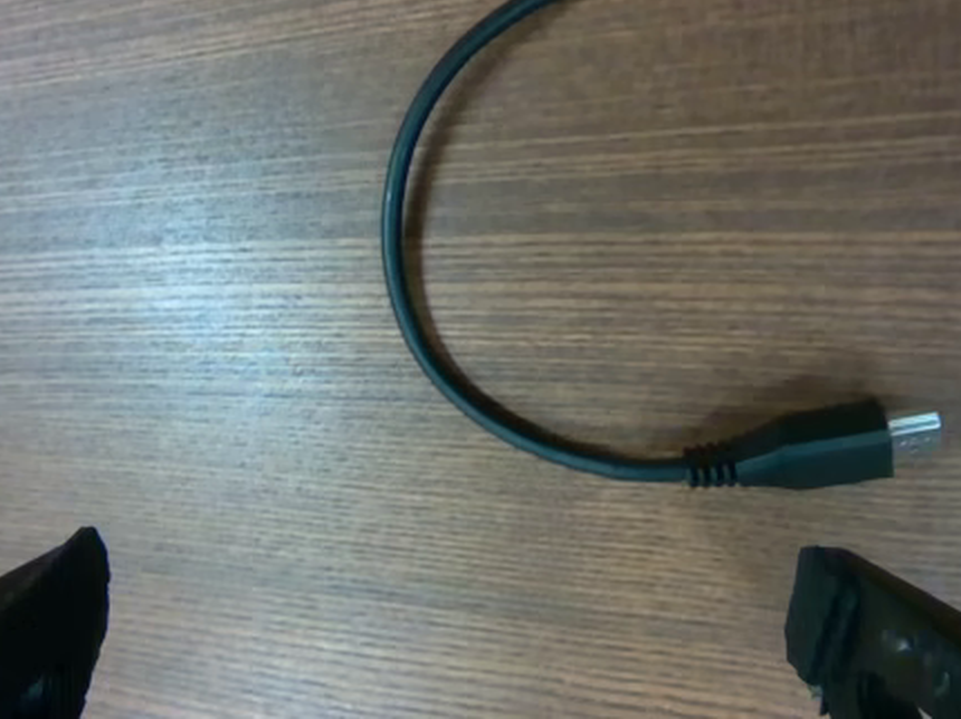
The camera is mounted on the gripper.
How wide do my fingers need to spread to hold the black plug at (832, 447)?
=> 1.6 centimetres
Tell me the distance from the camera to the black plug at (832, 447).
=> 15.2 centimetres
How long is it, the black plug at (832, 447)?
=> 5.4 centimetres
